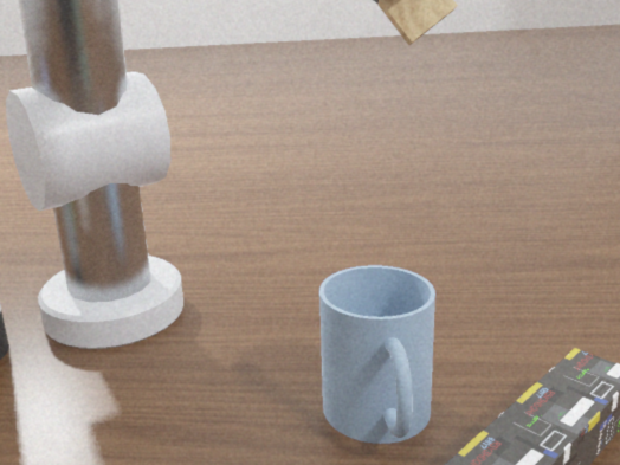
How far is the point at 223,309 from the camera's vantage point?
672 mm

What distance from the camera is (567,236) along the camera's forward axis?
0.817 m

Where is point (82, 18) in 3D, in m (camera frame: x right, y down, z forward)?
(-0.182, -0.171, 0.518)

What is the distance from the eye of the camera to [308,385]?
1.818ft

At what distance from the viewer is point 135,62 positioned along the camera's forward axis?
2335mm

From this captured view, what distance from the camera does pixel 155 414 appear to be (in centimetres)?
52.1

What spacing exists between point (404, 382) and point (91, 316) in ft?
0.998

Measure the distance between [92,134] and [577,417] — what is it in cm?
41.8

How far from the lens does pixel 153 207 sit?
950 mm

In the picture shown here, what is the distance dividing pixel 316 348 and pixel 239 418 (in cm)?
11.3

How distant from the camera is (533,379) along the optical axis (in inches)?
21.98

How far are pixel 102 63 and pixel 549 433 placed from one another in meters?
0.430

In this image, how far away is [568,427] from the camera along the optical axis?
44.1cm

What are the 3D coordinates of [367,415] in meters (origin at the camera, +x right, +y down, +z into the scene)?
(0.039, 0.129, 0.482)

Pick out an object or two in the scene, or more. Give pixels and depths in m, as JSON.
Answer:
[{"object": "mug", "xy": [372, 350], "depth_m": 0.460}, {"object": "cube", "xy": [418, 6], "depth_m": 0.238}]
